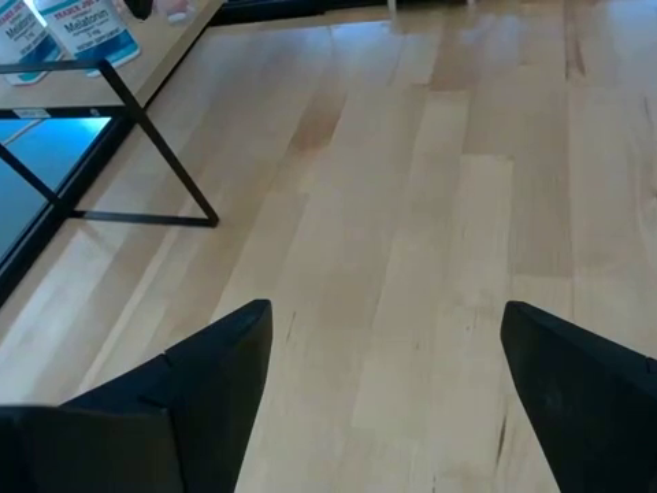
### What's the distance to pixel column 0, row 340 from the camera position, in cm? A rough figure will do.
Estimated at 43 cm.

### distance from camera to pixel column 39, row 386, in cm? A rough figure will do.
39 cm.

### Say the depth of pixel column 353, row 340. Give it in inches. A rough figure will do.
The depth is 13 in.

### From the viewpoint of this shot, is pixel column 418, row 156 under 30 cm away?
No.

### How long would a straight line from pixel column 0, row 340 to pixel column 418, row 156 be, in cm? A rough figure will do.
roughly 44 cm

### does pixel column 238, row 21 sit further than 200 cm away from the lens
No.

